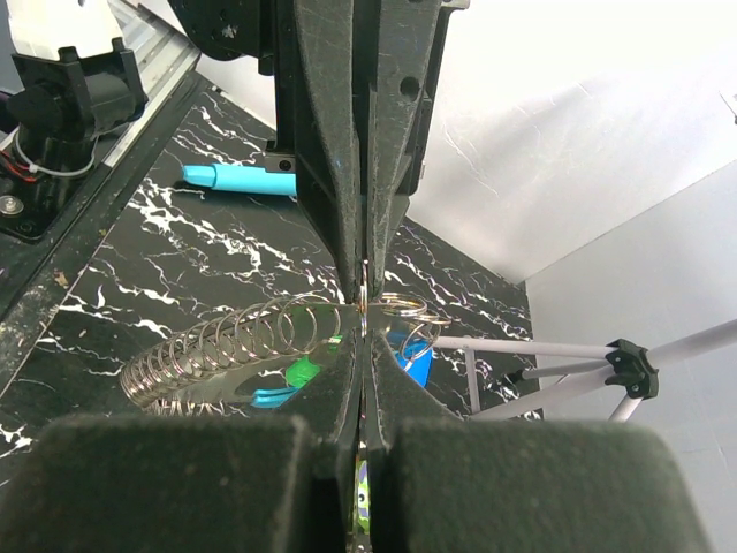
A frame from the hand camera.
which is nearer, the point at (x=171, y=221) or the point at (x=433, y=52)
The point at (x=433, y=52), it seems.
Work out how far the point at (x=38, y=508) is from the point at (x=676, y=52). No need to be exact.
779 mm or so.
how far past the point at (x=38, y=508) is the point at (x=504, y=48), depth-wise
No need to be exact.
It's 585 mm deeper.
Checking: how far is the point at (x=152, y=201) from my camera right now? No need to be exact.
504 mm from the camera.
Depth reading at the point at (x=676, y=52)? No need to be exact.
594 mm.
